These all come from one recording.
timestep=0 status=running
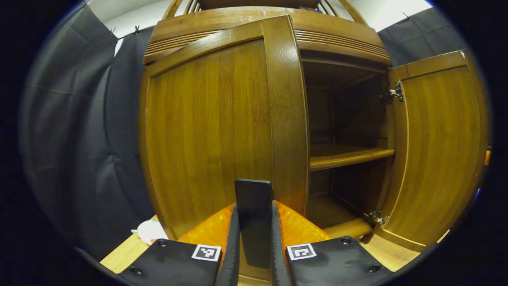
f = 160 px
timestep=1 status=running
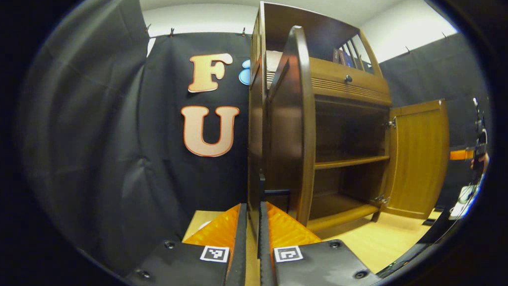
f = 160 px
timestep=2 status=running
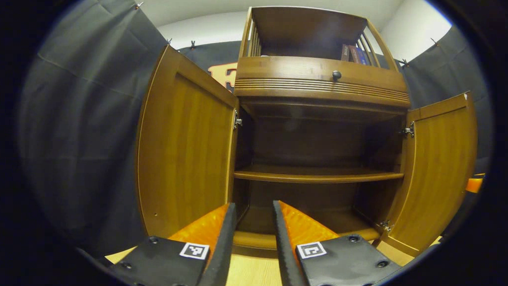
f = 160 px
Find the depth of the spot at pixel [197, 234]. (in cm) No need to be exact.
9 centimeters.

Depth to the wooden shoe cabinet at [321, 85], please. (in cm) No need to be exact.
38 centimeters.

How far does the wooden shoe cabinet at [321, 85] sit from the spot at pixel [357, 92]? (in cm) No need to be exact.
11 centimeters.

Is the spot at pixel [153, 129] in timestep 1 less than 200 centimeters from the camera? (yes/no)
Yes.

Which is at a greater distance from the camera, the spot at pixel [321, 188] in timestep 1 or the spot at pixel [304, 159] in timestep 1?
The spot at pixel [321, 188] in timestep 1.

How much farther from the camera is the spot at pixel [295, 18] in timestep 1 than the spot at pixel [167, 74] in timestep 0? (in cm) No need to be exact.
36 centimeters.

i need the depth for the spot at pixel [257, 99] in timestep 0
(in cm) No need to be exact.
15 centimeters.

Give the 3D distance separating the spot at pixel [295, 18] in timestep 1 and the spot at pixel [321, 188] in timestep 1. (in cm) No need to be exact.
108 centimeters.

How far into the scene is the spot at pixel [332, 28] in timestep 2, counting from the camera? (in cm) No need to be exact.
54 centimeters.

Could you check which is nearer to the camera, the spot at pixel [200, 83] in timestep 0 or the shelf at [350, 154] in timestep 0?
The spot at pixel [200, 83] in timestep 0.

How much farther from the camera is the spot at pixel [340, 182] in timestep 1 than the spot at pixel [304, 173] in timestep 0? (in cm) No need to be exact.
72 centimeters.

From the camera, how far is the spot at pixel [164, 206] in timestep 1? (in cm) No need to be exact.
82 centimeters.

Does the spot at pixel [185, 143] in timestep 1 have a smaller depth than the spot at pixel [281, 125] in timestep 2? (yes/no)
No.

